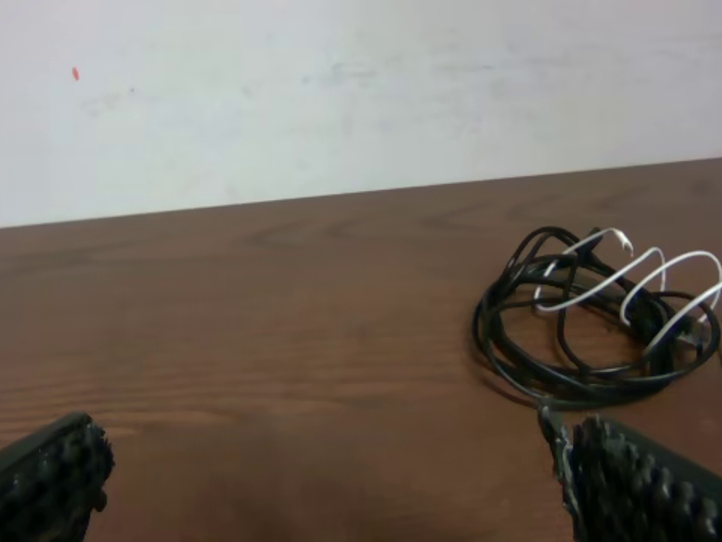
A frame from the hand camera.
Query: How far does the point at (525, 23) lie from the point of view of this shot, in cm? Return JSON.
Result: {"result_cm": 55.3}
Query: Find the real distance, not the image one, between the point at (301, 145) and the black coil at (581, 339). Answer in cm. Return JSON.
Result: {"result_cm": 37.4}
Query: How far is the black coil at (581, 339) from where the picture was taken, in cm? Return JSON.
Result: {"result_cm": 37.0}
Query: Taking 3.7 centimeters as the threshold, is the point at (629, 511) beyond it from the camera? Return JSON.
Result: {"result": true}
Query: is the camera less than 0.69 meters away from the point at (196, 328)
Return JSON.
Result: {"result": true}
